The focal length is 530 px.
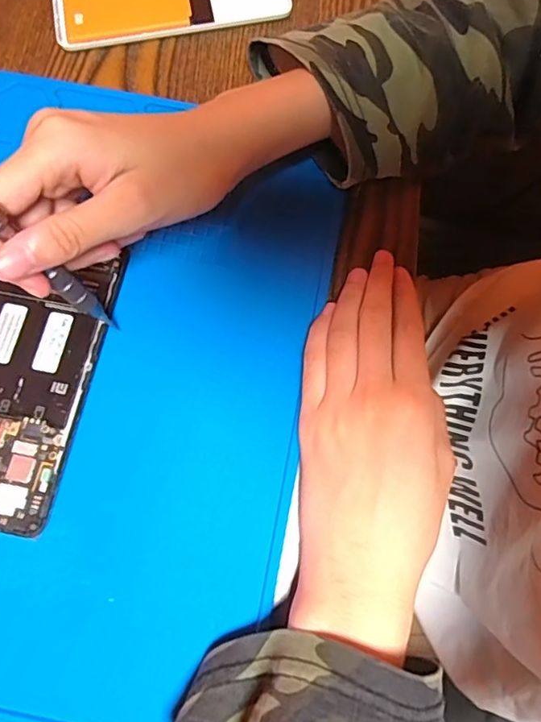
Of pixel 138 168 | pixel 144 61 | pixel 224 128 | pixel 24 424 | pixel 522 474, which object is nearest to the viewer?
pixel 138 168

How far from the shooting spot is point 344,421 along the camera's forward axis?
0.822ft

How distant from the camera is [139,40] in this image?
0.320 m

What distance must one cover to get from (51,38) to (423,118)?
244 millimetres

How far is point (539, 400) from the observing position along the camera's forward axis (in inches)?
15.25

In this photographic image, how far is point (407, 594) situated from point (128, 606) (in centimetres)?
12.9

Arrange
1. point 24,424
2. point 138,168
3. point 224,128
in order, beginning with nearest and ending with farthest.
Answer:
point 138,168 → point 224,128 → point 24,424

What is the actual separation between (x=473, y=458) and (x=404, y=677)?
25.8cm

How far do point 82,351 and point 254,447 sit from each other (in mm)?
103

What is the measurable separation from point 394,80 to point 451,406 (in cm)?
29.6

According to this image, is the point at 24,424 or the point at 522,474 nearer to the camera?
the point at 24,424

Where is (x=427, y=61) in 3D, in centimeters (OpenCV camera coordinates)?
(8.4, -15.8, 25.6)

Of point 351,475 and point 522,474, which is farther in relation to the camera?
point 522,474

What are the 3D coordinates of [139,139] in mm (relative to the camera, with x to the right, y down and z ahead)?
(-53, -91, 209)

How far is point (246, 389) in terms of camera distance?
290mm

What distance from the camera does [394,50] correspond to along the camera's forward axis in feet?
0.832

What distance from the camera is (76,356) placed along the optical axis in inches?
11.22

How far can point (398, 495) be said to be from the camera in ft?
0.786

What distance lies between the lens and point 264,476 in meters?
0.284

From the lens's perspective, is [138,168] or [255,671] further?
[255,671]

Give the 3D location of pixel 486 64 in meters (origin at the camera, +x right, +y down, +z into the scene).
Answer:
(0.118, -0.161, 0.260)

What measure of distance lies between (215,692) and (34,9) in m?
0.398

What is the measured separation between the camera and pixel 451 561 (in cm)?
48.4
